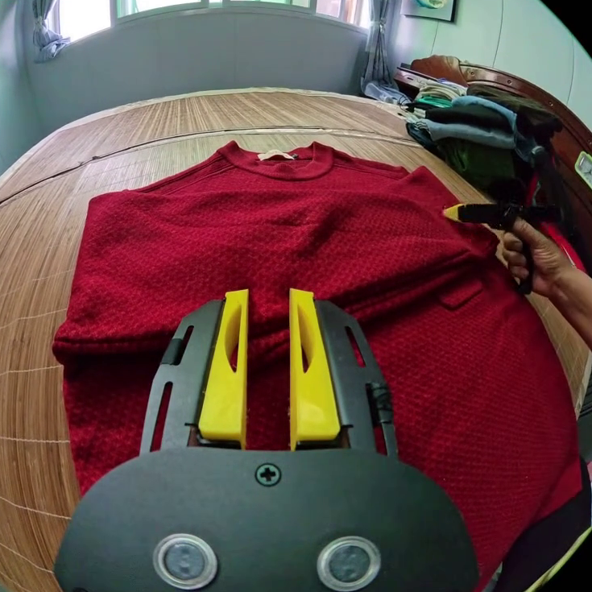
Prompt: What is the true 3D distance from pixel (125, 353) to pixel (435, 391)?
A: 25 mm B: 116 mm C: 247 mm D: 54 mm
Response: C

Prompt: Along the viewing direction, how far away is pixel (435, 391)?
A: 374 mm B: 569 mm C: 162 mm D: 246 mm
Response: C

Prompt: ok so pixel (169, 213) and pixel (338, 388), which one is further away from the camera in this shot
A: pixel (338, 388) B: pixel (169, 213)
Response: B

